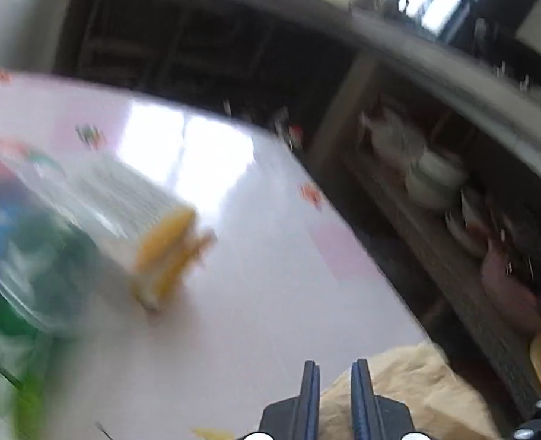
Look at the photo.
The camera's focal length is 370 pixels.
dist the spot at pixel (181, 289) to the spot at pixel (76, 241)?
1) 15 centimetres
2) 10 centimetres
2) 10 centimetres
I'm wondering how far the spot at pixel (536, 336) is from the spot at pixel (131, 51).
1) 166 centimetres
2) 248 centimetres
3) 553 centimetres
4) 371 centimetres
1) 166 centimetres
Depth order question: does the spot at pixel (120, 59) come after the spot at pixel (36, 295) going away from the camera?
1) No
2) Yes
2) Yes
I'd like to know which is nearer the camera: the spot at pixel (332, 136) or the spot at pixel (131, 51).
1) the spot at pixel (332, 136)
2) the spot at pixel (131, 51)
1) the spot at pixel (332, 136)
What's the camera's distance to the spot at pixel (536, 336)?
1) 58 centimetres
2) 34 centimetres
1) 58 centimetres
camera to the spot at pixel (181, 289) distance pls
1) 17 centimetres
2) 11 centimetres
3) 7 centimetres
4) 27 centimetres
4) 27 centimetres
